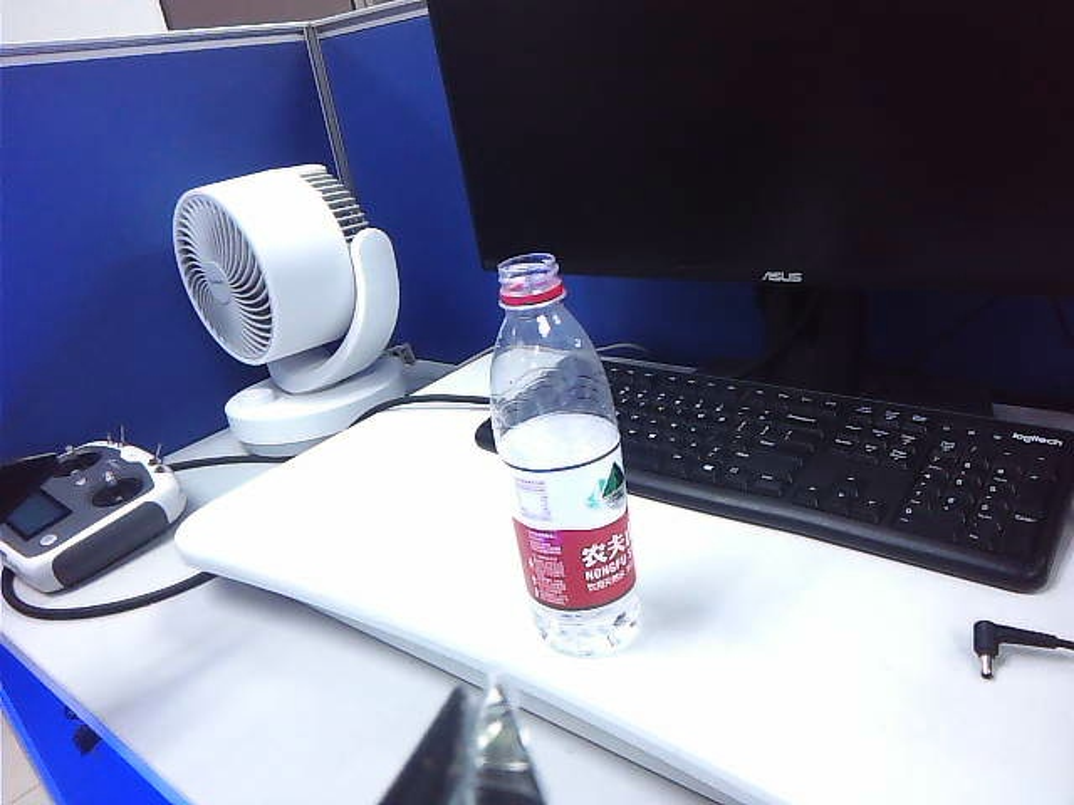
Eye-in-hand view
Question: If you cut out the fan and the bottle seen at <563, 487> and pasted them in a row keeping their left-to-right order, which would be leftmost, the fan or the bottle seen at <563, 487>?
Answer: the fan

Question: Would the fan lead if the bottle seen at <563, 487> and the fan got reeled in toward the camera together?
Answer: no

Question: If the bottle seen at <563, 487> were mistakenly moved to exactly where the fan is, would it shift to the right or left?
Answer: left

